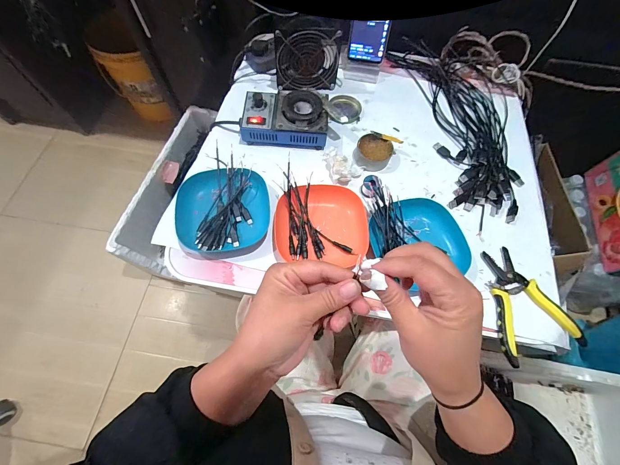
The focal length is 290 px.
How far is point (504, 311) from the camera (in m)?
0.408
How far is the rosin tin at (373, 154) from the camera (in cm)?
51.4
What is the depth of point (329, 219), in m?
0.436
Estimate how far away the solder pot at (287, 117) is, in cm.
51.8
